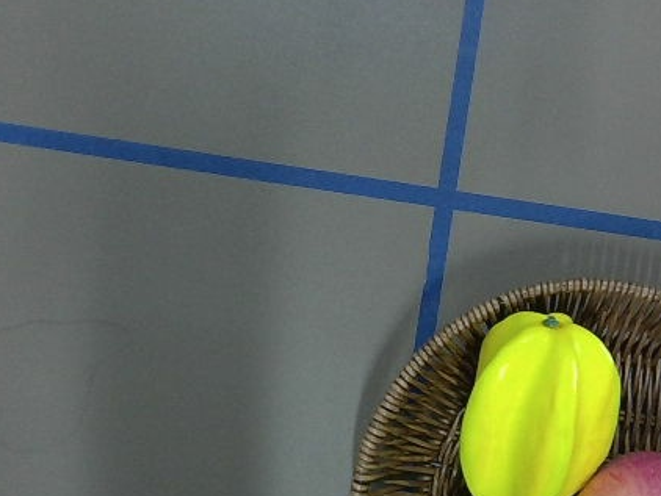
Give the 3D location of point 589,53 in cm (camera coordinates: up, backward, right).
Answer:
(10.4, -37.8, 13.8)

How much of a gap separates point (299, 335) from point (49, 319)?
0.13 m

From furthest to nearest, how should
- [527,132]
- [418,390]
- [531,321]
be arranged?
[527,132]
[418,390]
[531,321]

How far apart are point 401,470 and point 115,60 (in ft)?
0.84

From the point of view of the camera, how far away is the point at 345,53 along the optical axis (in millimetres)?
382

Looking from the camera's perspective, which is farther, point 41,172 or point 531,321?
point 41,172

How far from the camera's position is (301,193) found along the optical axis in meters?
0.38

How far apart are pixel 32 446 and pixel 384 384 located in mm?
186

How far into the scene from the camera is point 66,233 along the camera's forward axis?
386mm

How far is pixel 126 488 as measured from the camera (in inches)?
15.13

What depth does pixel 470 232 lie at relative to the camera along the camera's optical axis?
1.246 ft

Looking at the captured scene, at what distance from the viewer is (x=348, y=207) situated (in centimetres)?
38.2

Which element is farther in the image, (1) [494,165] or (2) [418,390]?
(1) [494,165]

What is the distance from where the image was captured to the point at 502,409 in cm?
31.0

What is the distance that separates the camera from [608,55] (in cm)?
37.8

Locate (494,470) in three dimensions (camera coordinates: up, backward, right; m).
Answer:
(-0.101, -0.322, 0.074)

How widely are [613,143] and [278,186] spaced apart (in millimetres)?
180

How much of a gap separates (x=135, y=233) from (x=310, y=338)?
0.11m

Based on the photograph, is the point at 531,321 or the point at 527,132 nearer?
the point at 531,321

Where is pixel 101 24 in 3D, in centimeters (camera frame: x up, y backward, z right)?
(11.6, -38.6, -11.8)

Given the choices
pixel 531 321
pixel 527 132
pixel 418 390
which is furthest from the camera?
pixel 527 132

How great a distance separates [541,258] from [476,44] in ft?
0.39

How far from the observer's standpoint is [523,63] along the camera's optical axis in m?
0.38
